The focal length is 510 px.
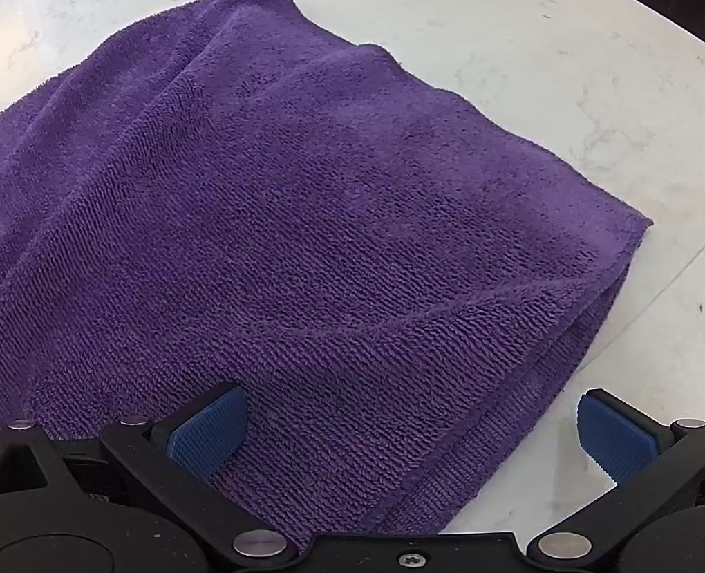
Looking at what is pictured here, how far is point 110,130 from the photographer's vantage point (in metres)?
0.23

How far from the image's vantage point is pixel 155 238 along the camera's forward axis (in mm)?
183

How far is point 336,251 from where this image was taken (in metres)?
0.18

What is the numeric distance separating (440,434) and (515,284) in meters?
0.06

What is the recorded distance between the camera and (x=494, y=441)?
14.7cm

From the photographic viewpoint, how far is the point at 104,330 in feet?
0.51

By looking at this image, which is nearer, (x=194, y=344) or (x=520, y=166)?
(x=194, y=344)

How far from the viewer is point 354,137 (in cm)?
21.1

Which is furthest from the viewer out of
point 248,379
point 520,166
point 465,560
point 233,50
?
point 233,50

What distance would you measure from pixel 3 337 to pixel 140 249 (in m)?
0.06

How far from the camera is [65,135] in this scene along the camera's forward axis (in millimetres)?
226

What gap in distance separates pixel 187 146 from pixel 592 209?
17.0cm

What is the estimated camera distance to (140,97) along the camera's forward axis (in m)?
0.24

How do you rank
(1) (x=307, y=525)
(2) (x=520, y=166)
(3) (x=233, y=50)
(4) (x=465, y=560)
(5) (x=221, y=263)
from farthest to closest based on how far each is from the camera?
(3) (x=233, y=50), (2) (x=520, y=166), (5) (x=221, y=263), (1) (x=307, y=525), (4) (x=465, y=560)

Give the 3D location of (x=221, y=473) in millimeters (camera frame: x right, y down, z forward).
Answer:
(-39, 54, 139)

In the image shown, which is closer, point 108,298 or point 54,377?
point 54,377

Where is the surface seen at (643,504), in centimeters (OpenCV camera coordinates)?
(3.9, 3.1, 5.9)

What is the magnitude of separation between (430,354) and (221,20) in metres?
0.23

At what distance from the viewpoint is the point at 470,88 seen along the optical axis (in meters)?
0.25

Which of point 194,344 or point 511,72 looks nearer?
point 194,344

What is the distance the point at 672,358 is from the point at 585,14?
26.7cm

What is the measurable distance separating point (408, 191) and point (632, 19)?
268 mm

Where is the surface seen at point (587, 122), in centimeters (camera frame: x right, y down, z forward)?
(11.8, -8.3, 23.3)
